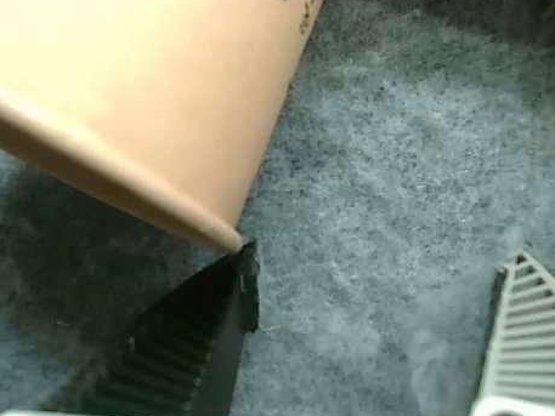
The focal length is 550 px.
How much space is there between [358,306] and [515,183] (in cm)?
5.2

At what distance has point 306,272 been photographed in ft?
0.450

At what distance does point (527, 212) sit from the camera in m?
0.141

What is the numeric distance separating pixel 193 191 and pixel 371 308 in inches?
3.05

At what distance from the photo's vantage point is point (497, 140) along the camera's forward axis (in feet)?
0.465

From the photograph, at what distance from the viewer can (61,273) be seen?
0.134 m

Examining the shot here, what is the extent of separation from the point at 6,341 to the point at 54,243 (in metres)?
0.025

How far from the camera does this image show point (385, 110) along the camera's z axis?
0.140m

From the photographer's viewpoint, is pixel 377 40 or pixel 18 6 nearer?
pixel 18 6

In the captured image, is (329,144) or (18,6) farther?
(329,144)

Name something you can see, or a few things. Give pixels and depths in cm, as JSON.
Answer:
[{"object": "cup", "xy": [108, 34], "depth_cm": 6.5}]

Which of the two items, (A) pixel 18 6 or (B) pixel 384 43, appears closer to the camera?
(A) pixel 18 6

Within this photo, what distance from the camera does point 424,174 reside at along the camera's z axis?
0.459 ft

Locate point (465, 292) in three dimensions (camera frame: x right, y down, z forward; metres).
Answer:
(0.048, 0.021, 0.139)

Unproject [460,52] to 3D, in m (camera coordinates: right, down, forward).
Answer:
(0.048, -0.041, 0.142)

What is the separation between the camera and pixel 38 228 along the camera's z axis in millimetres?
134

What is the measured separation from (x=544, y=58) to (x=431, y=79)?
0.104 ft

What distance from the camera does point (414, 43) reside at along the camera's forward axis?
142mm
